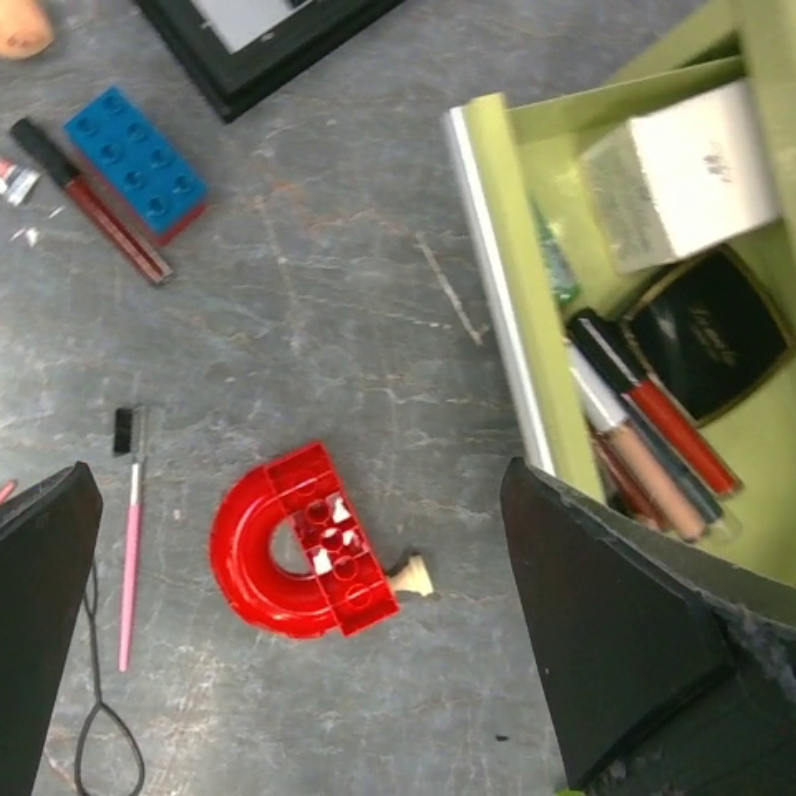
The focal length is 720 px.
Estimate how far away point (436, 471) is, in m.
0.391
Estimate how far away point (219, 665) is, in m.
0.372
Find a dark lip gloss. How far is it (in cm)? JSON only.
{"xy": [136, 249], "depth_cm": 35.8}
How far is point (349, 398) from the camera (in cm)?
38.4
